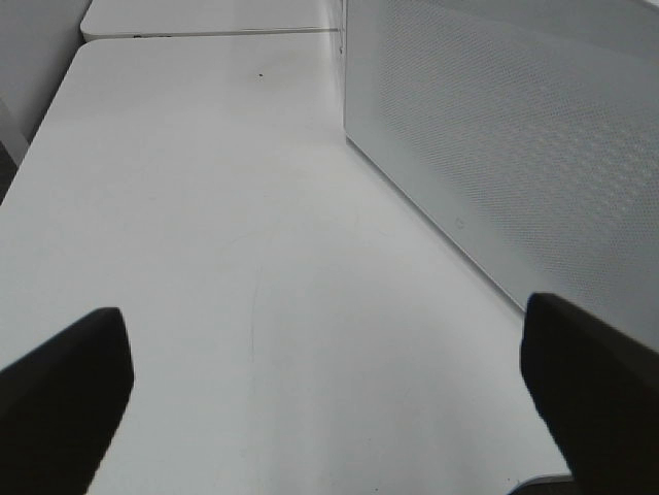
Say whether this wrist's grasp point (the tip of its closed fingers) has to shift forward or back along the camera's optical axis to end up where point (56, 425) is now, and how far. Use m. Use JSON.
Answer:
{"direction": "back", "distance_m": 0.029}

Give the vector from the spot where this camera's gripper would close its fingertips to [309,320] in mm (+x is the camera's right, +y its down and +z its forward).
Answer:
(-15, 47, 297)

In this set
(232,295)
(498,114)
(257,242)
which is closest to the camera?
(498,114)

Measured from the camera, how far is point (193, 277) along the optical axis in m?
0.448

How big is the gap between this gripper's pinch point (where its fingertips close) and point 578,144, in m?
0.240

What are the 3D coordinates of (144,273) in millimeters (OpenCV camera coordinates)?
(-162, 43, 452)

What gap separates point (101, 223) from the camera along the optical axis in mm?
492

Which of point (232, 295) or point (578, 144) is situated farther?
point (232, 295)

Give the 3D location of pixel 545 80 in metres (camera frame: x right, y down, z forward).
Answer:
(0.127, -0.084, 0.299)

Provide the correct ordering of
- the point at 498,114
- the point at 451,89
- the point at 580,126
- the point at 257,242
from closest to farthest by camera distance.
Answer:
the point at 580,126, the point at 498,114, the point at 451,89, the point at 257,242

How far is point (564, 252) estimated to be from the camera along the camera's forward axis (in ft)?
1.110

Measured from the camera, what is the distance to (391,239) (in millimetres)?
472

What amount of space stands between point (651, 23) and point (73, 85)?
627mm

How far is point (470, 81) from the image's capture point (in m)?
0.353

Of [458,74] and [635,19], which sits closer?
[635,19]

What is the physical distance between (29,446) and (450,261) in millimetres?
404

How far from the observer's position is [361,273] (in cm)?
44.8

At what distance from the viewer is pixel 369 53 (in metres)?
0.450

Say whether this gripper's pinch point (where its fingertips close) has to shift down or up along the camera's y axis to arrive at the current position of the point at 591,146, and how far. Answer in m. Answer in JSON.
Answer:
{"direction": "up", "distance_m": 0.076}

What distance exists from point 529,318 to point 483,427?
0.278 metres

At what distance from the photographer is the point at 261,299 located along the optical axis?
43.2 cm

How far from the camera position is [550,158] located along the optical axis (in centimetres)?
31.8

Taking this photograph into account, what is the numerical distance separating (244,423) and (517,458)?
189 mm

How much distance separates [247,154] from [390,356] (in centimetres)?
27.5

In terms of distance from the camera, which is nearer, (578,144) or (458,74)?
(578,144)

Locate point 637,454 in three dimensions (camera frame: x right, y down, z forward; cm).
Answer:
(5.0, 3.7, 8.2)

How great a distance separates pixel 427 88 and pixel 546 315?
1.032 ft
